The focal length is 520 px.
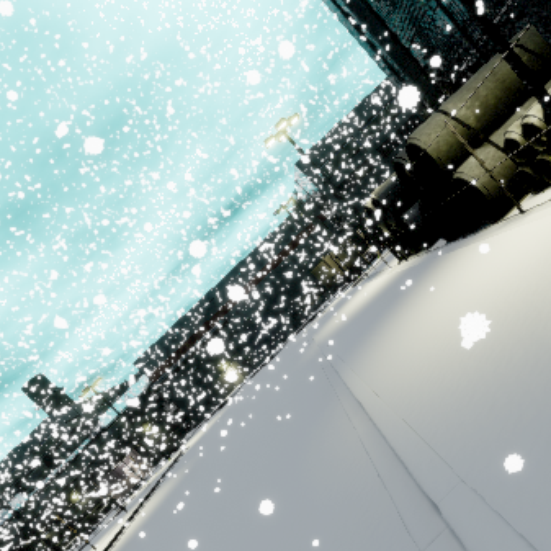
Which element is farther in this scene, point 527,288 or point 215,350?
point 527,288

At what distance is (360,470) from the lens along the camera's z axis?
7554 millimetres

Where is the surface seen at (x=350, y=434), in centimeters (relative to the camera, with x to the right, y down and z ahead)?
(144, 304, 958)

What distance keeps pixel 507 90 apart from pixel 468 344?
40.7 ft

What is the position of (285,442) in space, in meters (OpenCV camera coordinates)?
(0.30, 4.62, 14.07)

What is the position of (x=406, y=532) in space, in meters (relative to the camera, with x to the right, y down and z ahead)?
(1.34, 2.65, 4.96)

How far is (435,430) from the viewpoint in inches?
226

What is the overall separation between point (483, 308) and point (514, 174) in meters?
7.89

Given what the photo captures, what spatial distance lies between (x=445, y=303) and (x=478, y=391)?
554 centimetres

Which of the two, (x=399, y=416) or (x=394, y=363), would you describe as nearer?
(x=399, y=416)

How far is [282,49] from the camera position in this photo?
18.0ft

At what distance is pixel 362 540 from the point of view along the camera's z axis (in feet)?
18.4

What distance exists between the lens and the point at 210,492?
17192mm

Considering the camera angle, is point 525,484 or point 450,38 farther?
point 450,38

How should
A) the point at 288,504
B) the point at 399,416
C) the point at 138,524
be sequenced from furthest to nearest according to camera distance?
the point at 138,524 > the point at 288,504 > the point at 399,416

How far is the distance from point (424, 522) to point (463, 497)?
825 millimetres

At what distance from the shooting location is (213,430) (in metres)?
40.1

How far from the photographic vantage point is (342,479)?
7.83 m

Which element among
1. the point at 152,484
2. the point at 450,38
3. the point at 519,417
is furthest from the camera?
the point at 152,484

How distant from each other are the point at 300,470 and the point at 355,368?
11.5 feet

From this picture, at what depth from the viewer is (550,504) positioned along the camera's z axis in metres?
3.14

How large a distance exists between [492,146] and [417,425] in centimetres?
1128

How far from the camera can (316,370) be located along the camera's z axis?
21.3 metres
